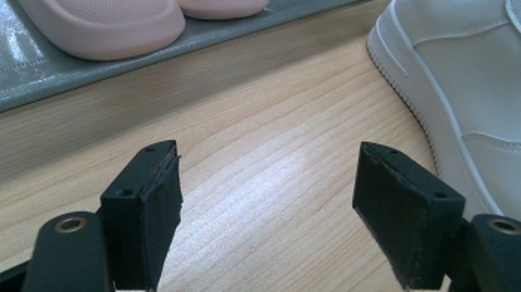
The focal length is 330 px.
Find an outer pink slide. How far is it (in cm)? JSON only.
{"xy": [103, 24], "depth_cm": 18.3}
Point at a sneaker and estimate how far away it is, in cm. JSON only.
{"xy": [466, 46], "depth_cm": 20.3}
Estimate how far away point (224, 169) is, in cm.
19.1
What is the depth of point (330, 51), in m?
0.281
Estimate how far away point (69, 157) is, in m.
0.173
